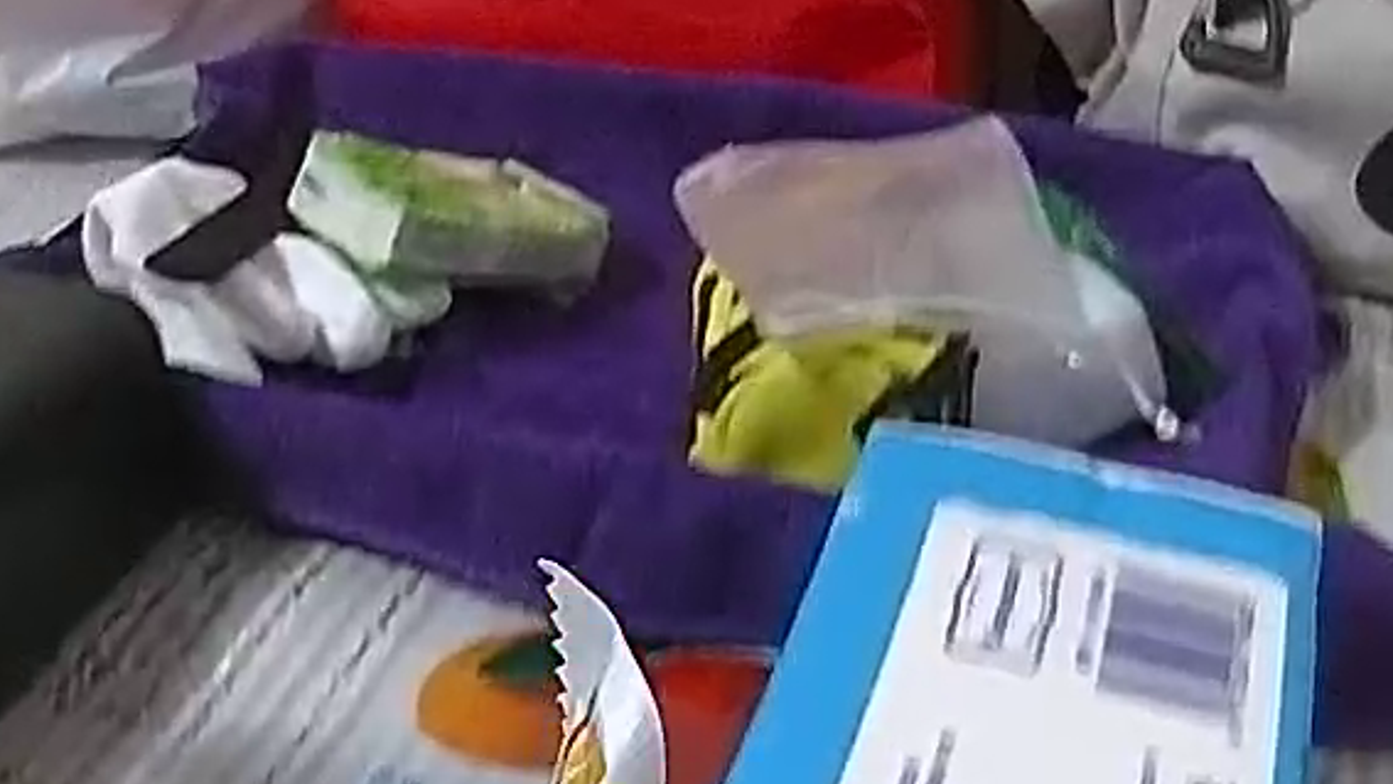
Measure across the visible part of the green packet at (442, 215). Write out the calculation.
True span ≈ 8.8 cm
Opposite edges: (294, 190), (606, 243)
Apparent span = √((606 - 294)² + (243 - 190)²) = 316 px
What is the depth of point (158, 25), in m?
0.52
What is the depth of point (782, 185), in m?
0.37
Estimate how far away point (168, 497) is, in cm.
35.9
